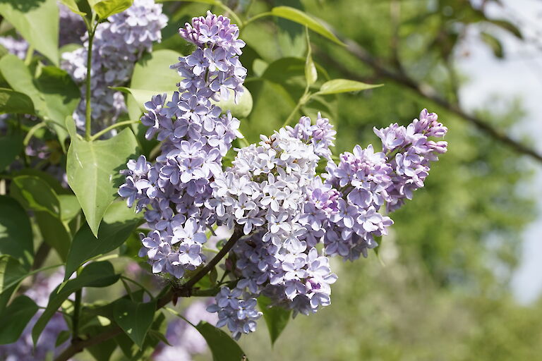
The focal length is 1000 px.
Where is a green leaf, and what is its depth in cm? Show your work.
Location: (97, 171)
Endpoints: (93, 233), (103, 140)
Span in the image = sqrt((103 - 93)^2 + (233 - 140)^2) = 94 px
Real span: about 5.5 cm
Depth = focal length * real span / span in the image = 1000 * 5.5 / 94 = 58.5 cm
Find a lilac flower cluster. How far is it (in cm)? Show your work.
Location: (262, 187)
Endpoints: (147, 137), (384, 230)
Span in the image = sqrt((384 - 147)^2 + (230 - 137)^2) = 255 px
Real span: about 14.0 cm
Depth = focal length * real span / span in the image = 1000 * 14.0 / 255 = 54.9 cm
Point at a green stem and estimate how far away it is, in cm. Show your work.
Location: (87, 82)
Endpoints: (87, 139), (96, 24)
Span in the image = sqrt((96 - 87)^2 + (139 - 24)^2) = 115 px
Real span: about 7.4 cm
Depth = focal length * real span / span in the image = 1000 * 7.4 / 115 = 64.3 cm
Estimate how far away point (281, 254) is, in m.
0.548
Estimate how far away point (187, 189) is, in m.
0.541
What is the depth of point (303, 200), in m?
0.550
